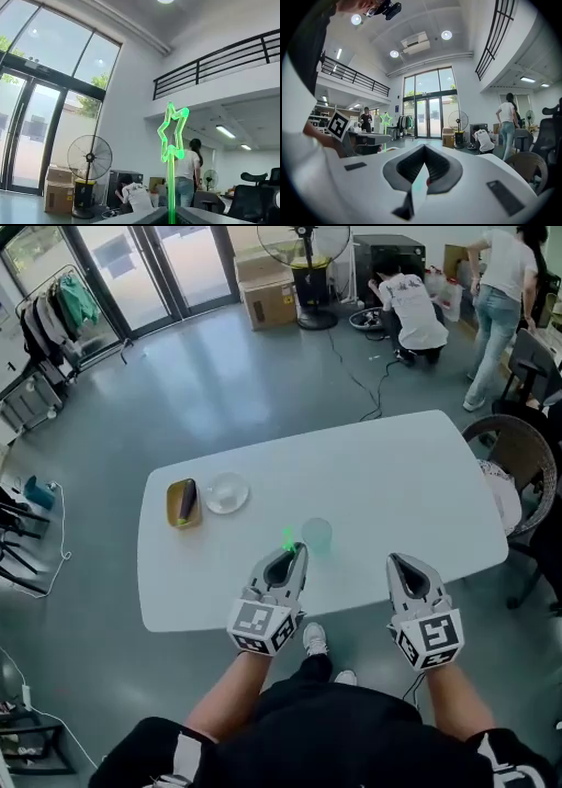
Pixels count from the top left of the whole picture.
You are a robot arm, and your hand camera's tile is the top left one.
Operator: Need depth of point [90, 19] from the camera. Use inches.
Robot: 152.5 in
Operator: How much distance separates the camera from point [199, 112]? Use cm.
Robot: 378.3 cm
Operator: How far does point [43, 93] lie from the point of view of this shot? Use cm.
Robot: 313.2 cm
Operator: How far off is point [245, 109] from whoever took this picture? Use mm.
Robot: 2867 mm
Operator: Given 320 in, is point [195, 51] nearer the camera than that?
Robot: yes
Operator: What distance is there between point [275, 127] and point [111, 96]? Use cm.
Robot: 488.2 cm
